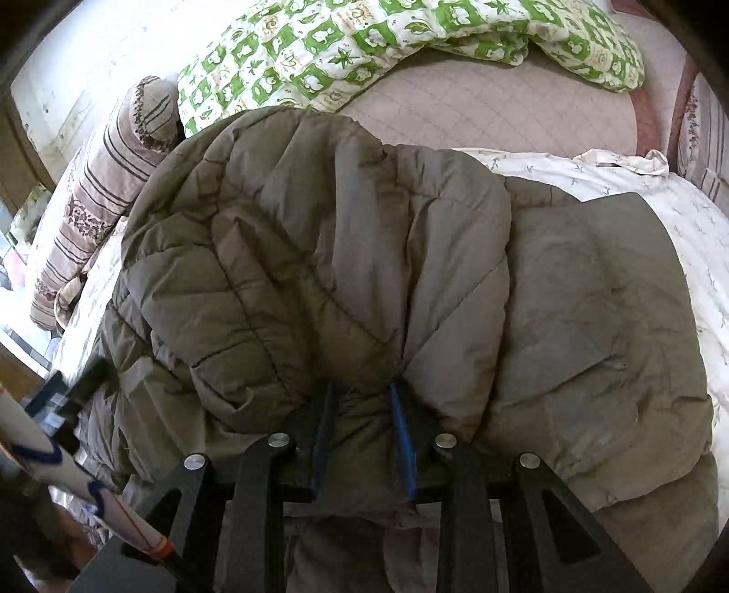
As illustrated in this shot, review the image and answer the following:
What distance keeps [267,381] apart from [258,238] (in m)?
0.062

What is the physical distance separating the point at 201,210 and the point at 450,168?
12.3cm

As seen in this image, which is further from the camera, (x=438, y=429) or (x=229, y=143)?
(x=229, y=143)

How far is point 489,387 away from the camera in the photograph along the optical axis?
0.297 feet

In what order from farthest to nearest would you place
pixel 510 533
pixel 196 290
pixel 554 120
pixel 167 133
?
pixel 167 133
pixel 554 120
pixel 196 290
pixel 510 533

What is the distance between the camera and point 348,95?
0.821 ft

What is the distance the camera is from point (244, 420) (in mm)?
99

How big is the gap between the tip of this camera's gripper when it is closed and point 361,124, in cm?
30.5

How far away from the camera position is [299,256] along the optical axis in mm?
120

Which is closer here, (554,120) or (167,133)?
(554,120)

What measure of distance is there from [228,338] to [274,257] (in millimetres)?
40

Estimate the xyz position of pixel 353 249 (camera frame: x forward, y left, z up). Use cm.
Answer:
(11.0, 0.3, 2.6)

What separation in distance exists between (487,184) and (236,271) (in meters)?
0.115

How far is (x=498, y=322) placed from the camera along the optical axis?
0.092m

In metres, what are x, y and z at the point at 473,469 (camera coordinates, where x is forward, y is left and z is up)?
(0.062, -0.030, -0.041)

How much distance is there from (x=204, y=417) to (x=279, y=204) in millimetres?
100

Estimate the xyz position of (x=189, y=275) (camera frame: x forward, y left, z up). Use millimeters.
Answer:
(104, 73, 17)

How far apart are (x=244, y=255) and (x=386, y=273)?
0.061 m

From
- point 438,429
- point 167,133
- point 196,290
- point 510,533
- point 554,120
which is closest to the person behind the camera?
point 510,533

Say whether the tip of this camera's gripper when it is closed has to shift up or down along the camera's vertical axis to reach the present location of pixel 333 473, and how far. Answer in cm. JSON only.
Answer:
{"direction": "down", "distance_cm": 2.1}

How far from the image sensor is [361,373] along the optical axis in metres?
0.110

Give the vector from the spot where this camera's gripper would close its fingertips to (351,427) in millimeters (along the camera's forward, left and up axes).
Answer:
(-29, 5, -6)

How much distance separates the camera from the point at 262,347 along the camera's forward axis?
10.5 centimetres

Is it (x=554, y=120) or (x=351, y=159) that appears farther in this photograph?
(x=554, y=120)

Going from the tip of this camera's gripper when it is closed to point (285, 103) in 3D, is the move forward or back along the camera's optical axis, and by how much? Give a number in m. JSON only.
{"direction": "forward", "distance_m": 0.115}

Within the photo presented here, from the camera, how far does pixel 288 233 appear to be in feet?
0.387

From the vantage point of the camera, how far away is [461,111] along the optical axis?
0.859 ft
